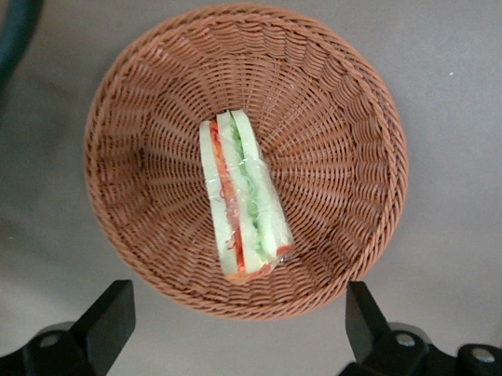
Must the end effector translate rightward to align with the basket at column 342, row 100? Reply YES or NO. YES
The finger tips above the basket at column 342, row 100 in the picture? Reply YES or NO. NO
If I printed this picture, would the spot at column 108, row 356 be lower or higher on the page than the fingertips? lower
